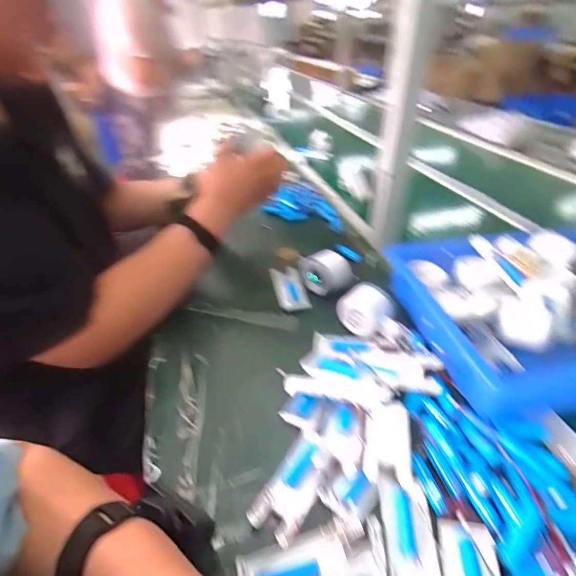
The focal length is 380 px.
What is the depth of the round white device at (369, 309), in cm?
52.9
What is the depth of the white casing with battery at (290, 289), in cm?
61.3
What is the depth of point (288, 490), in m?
0.353
